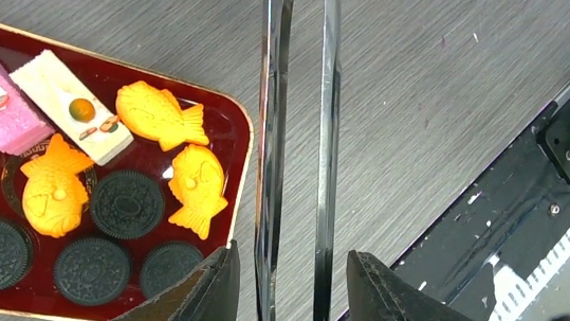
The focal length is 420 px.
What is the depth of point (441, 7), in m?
0.355
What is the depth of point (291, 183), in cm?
32.0
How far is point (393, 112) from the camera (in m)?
0.345
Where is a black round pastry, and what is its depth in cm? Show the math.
Location: (128, 201)
Edges: (90, 204), (164, 204)
Span in pixels = 164 − 90 = 74 px
Real span ≈ 4.5 cm
Depth = focal length × real span ÷ span in pixels = 420 × 4.5 ÷ 74 = 25.5 cm
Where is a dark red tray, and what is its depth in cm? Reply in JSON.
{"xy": [36, 297], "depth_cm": 26.2}
